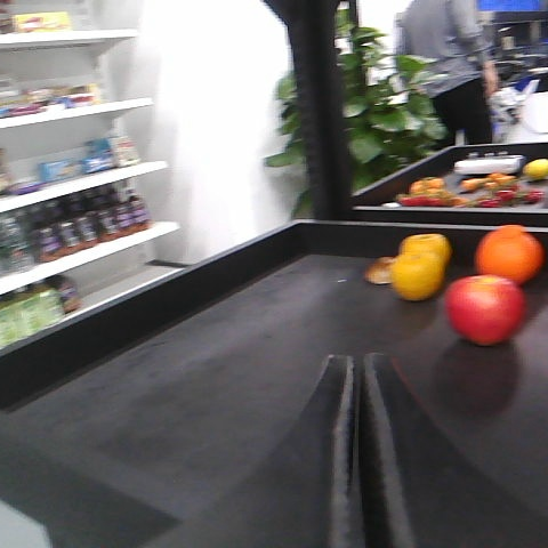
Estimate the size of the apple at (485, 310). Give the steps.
Real size ≈ 9.7 cm
Opposite edges: (446, 310), (524, 310)
Size in the image = 524 − 446 = 78 px
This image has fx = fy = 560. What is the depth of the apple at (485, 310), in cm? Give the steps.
Depth = focal length × real size ÷ size in the image = 560 × 9.7 ÷ 78 = 69.6 cm
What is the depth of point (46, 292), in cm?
232.3
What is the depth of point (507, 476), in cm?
50.4
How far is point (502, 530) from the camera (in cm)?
6.1
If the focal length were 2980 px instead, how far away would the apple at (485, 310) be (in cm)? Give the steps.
Depth = focal length × real size ÷ size in the image = 2980 × 9.7 ÷ 78 = 370.6 cm
